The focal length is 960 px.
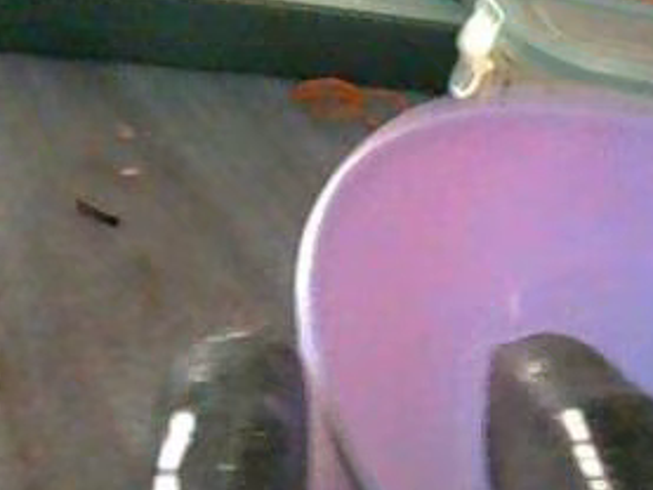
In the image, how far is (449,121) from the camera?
0.510 ft

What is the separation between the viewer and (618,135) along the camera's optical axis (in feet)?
0.572

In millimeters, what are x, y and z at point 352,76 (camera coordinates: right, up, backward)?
(8, 50, -293)

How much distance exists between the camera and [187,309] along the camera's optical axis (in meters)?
0.197

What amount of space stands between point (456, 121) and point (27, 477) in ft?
0.297

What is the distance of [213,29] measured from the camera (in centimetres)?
27.4

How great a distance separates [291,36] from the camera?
28.1 centimetres

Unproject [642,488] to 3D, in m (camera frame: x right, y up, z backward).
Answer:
(0.023, -0.018, -0.068)

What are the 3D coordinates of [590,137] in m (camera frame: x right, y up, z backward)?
(0.048, 0.019, -0.173)

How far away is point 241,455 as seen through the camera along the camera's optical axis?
0.233ft

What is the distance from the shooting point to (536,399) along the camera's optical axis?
83mm

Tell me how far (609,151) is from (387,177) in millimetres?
54

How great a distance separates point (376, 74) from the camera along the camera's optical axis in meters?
0.295

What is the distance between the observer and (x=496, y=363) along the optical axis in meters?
0.093

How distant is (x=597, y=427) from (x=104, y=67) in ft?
0.736
